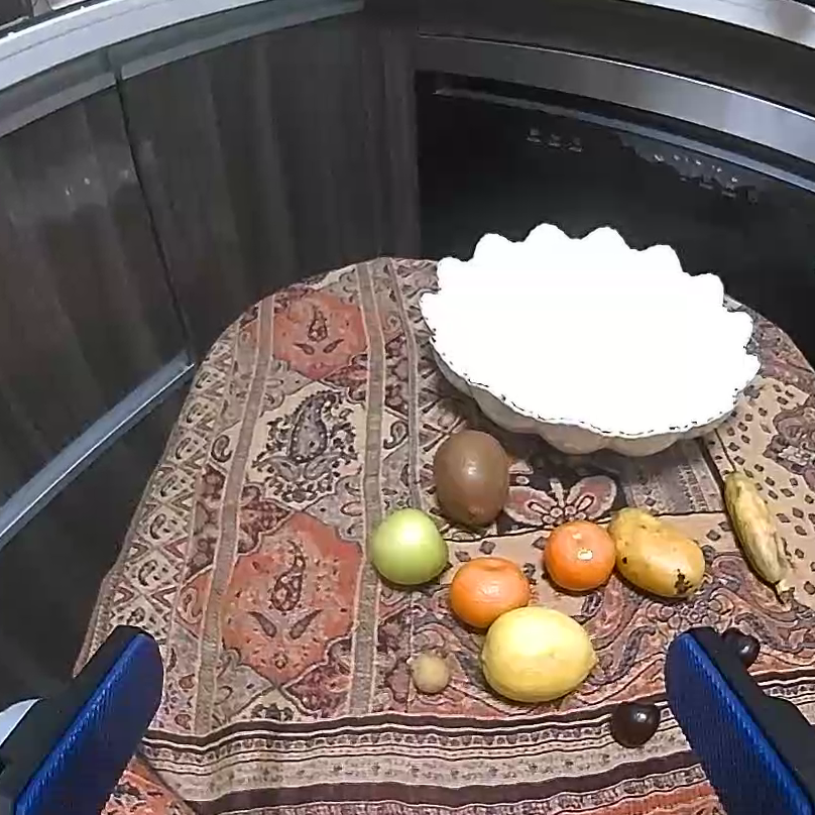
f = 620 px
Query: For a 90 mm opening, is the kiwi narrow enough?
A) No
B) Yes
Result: B
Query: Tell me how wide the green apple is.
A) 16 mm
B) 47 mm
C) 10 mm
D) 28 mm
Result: B
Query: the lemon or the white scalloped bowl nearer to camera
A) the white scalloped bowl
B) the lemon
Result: B
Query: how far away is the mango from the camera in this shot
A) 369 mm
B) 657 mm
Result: A
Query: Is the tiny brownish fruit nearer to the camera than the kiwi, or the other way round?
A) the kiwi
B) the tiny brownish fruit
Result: B
